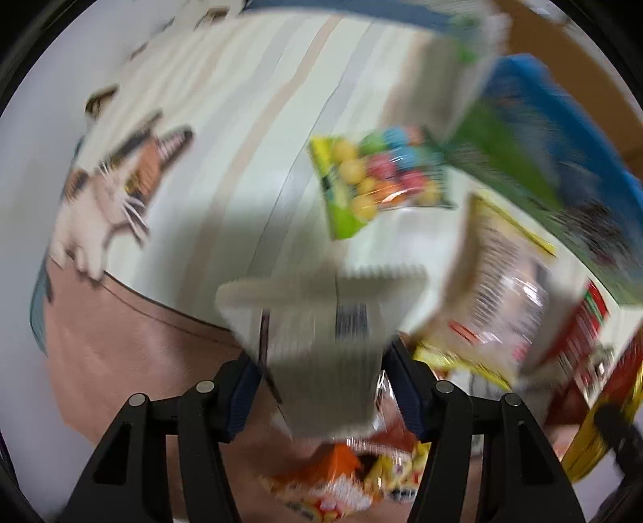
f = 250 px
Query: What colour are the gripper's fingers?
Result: The gripper's fingers are black.
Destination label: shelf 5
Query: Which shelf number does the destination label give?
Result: Shelf 5
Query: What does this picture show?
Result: A black two-fingered gripper is at a white packet, with several colourful snack and sweet packets lying around it on patterned fabric.
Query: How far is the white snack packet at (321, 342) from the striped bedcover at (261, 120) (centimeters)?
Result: Around 19.7 cm, point to point.
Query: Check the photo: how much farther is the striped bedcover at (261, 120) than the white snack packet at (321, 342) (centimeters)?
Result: by 10.4 cm
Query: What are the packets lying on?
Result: They are lying on a soft fabric surface with stripes and a printed animal.
